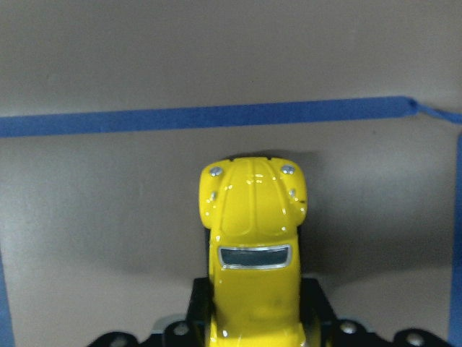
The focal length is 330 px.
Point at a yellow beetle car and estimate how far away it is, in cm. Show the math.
Location: (253, 196)
Opposite edges: (209, 251), (298, 251)
Size in the image = 298 - 209 = 89 px
True size ~ 3.7 cm
Depth = focal length * true size / size in the image = 330 * 3.7 / 89 = 13.7 cm
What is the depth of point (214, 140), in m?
0.166
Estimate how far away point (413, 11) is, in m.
0.155
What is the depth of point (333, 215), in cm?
17.0
